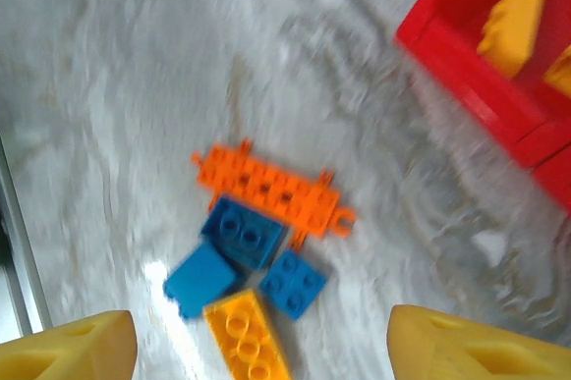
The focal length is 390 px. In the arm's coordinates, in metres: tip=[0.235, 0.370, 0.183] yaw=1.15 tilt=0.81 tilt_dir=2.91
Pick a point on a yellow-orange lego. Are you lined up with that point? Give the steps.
Yellow-orange lego: at (244, 334)
Going straight down, the gripper lands at: (312, 323)
Error right in the picture ≈ -0.038 m
Error up in the picture ≈ -0.005 m
Picture right, in the arm's axes = (cos(yaw), sin(yaw)) = (cos(1.15), sin(1.15)) = (0.408, 0.913)
Picture up, in the arm's axes = (-sin(yaw), cos(yaw)) = (-0.913, 0.408)
Move = error right · picture right + error up · picture up = -0.038 · (0.408, 0.913) + (-0.005) · (-0.913, 0.408) = (-0.011, -0.037) m
Goal = tip + move = (0.235, 0.370) + (-0.011, -0.037) = (0.224, 0.333) m
Length of the move = √((-0.011)² + (-0.037)²) = 0.039 m
Lined up (within 0.02 m)? 0.039 ≥ 0.02, so no
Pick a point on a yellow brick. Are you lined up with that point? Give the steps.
Yellow brick: at (510, 28)
Going straight down, the gripper lands at: (312, 323)
Error right in the picture ≈ 0.136 m
Error up in the picture ≈ 0.169 m
Picture right, in the arm's axes = (cos(yaw), sin(yaw)) = (cos(1.15), sin(1.15)) = (0.408, 0.913)
Picture up, in the arm's axes = (-sin(yaw), cos(yaw)) = (-0.913, 0.408)
Move = error right · picture right + error up · picture up = 0.136 · (0.408, 0.913) + 0.169 · (-0.913, 0.408) = (-0.099, 0.193) m
Goal = tip + move = (0.235, 0.370) + (-0.099, 0.193) = (0.136, 0.563) m
Length of the move = √((-0.099)² + 0.193²) = 0.217 m
Lined up (within 0.02 m)? 0.217 ≥ 0.02, so no
